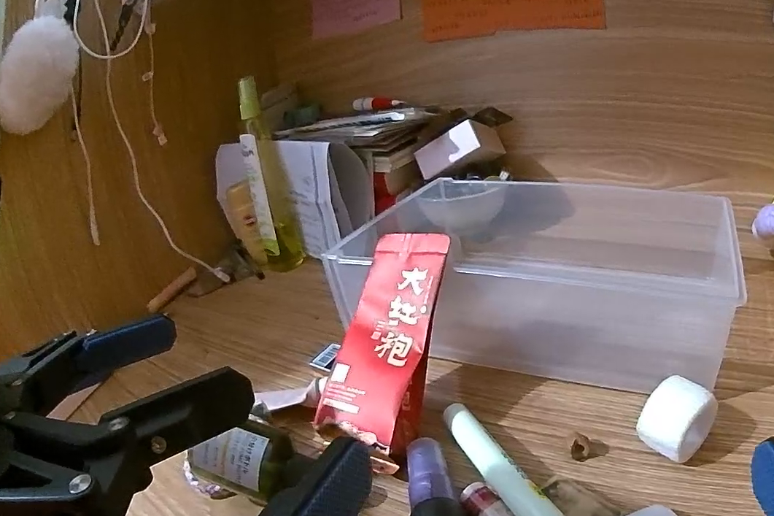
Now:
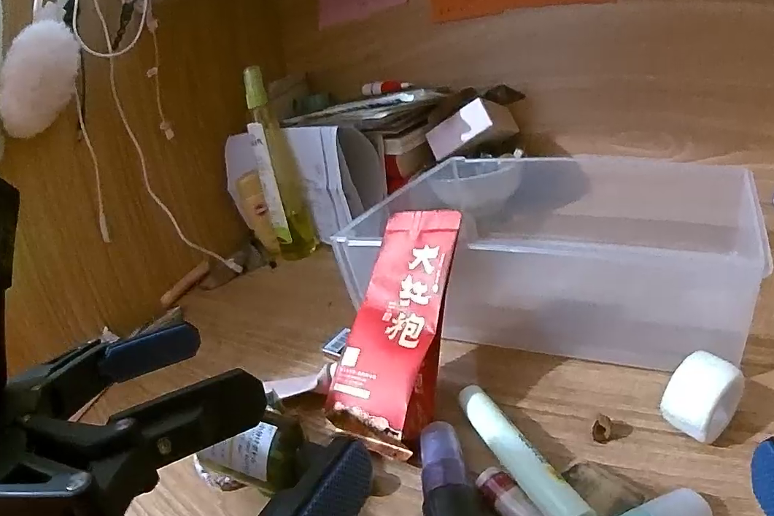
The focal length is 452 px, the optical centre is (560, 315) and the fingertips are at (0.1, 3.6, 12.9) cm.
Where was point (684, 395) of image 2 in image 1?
[659, 417]
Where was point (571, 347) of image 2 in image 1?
[551, 368]
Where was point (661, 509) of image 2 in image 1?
out of view
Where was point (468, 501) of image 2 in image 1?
[453, 514]
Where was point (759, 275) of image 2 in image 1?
[734, 301]
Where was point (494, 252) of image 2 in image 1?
[480, 275]
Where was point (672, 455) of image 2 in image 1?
[646, 473]
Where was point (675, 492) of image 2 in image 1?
[648, 508]
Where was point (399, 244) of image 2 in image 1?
[389, 265]
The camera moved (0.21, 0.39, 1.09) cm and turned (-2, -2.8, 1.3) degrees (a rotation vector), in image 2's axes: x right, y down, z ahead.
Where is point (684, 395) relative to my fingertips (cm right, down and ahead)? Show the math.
Match in image 1: (659, 417)
Lens distortion: small
Corrected for the turn = (659, 417) rotated by (2, 2.8, -1.3) degrees = (684, 399)
Parallax in y = 399 - 395 = 4 px, too small to triangulate
Depth by eye ≈ 19.8 cm
Right of the camera ≈ 5.6 cm
Down from the camera ≈ 3.6 cm
Offset = (right, down, depth) - fingertips = (5.6, 3.6, 19.8) - (0.1, 3.6, 12.9) = (5.5, 0.0, 6.9) cm
Is that point where the fingertips would close? no
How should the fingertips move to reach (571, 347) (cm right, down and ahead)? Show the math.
Match in image 1: (551, 368)
Lens distortion: small
Corrected for the turn = (551, 368) rotated by (2, 2.8, -1.3) degrees = (574, 352)
Parallax in y = 352 - 347 = 5 px, too small to triangulate
Depth by eye ≈ 26.2 cm
Right of the camera = (x - centre x) × depth / focal length = (571 - 560) × 26.2 / 452 = 0.6 cm
Down from the camera = (y - centre y) × depth / focal length = (347 - 315) × 26.2 / 452 = 1.9 cm
Offset = (right, down, depth) - fingertips = (0.6, 1.9, 26.2) - (0.1, 3.6, 12.9) = (0.5, -1.7, 13.3) cm
Is that point where the fingertips would close? no
